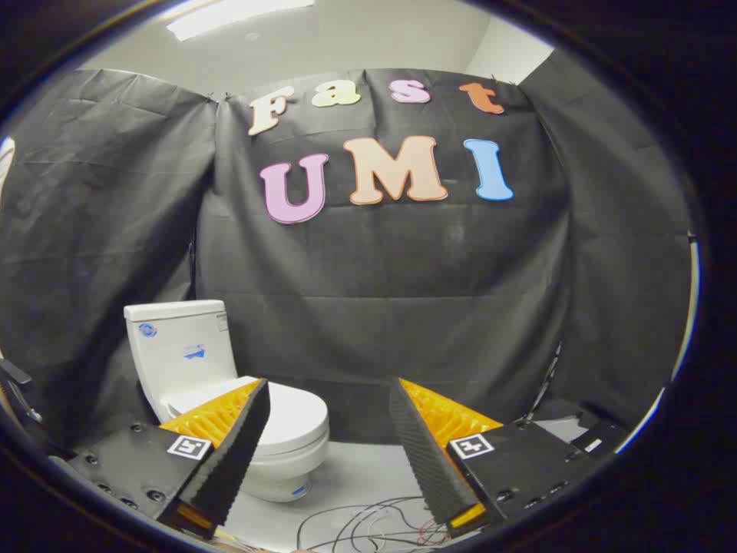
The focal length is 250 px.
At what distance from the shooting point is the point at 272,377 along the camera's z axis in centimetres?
88.4

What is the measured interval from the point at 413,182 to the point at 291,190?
1.451 feet

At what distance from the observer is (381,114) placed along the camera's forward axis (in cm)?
79.2

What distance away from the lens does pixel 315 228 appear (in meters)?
0.853

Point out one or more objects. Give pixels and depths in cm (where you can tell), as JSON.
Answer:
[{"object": "white toilet", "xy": [199, 368], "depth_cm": 58.7}, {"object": "black cloth wall", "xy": [377, 308], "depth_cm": 84.2}, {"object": "floor", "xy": [361, 475]}]

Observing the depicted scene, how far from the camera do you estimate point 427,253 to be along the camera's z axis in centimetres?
81.3

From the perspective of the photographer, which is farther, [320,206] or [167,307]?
[320,206]

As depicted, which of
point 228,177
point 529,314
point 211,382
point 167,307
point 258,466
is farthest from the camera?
point 228,177

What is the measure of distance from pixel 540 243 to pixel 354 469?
1.161 metres

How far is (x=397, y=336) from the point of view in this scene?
834mm

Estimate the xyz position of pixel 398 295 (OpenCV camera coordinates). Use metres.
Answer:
(0.102, 0.071, 0.834)

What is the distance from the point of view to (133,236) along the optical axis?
58.4 cm

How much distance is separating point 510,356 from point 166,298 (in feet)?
4.425

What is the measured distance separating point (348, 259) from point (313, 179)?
0.364 metres

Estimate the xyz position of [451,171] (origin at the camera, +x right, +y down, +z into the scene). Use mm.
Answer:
(299, -420, 782)

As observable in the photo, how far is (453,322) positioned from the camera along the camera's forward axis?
32.14 inches

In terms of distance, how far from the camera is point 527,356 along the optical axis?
77.6 cm

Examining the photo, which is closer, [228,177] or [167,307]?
[167,307]
